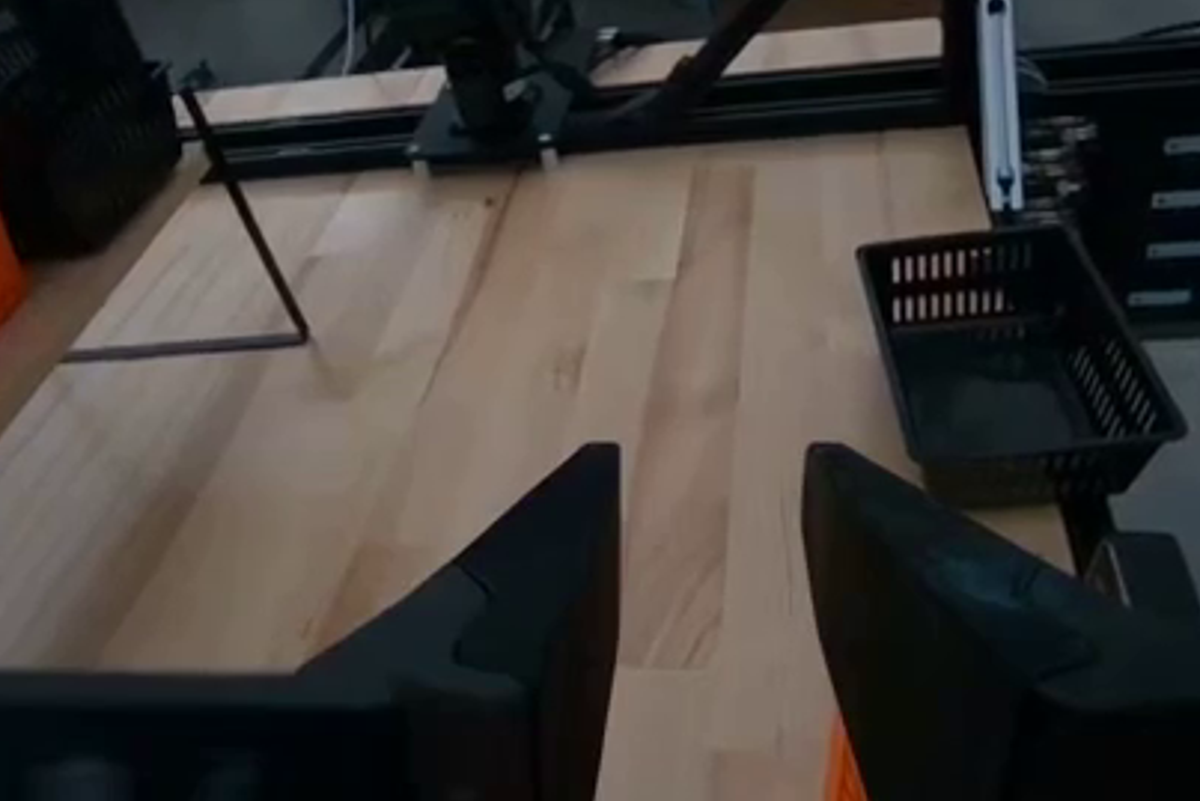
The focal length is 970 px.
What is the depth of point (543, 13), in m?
0.83
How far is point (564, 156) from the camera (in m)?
0.78
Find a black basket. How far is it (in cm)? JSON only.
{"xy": [1040, 418], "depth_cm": 49.6}
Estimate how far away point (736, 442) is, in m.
0.51
